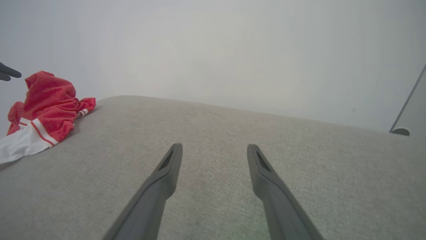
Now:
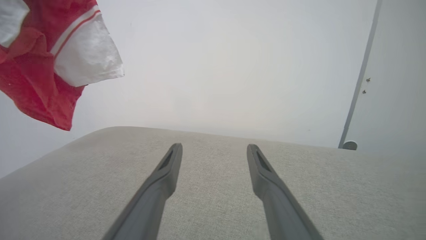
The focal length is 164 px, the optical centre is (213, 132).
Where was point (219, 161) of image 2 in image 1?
[242, 141]
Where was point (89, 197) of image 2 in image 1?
[74, 174]
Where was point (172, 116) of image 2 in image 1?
[185, 87]
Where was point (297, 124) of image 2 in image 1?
[339, 102]
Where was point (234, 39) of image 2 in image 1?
out of view
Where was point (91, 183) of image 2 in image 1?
[80, 157]
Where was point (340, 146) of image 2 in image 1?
[391, 130]
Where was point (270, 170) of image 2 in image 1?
on the gripper
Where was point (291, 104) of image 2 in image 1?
[336, 75]
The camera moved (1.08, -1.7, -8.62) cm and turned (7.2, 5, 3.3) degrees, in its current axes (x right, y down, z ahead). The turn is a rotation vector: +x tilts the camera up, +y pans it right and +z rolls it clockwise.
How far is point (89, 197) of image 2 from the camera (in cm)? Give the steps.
Match in image 1: (74, 174)
Lens distortion: small
Corrected for the turn = (74, 174) rotated by (-7.2, -5, -3.3) degrees = (43, 211)
Parallax in x = 43 − 89 = -46 px
Pixels from centre = 43 − 213 = -170 px
Depth = (focal length × move right − pixels from centre × move ahead) ÷ parallax = (164 × 1.08 − (-170) × (-8.62)) ÷ (-46) = (177.12 − 1465.4) ÷ (-46) = -1288.28 ÷ (-46) = 28.0 cm
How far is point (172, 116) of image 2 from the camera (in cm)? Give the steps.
Match in image 1: (185, 87)
Lens distortion: small
Corrected for the turn = (185, 87) rotated by (-7.2, -5, -3.3) degrees = (169, 110)
Parallax in y = 110 − 116 = -6 px, too small to triangulate
Estimated depth ≈ 75.2 cm
